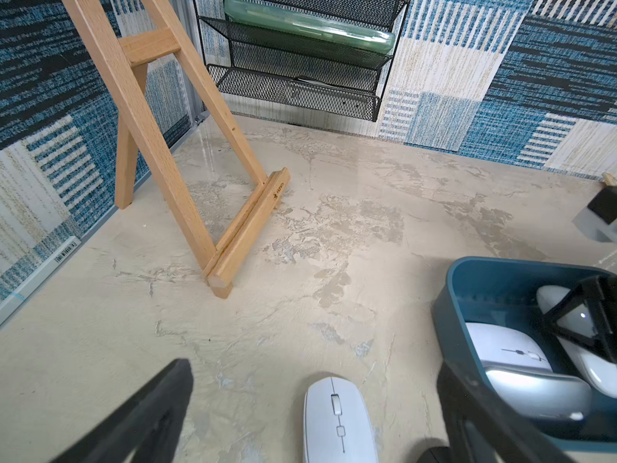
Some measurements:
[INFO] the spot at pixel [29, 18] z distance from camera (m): 0.294
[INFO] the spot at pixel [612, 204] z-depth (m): 0.232
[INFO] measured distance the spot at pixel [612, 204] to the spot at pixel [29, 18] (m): 0.633
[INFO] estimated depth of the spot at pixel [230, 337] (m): 0.273
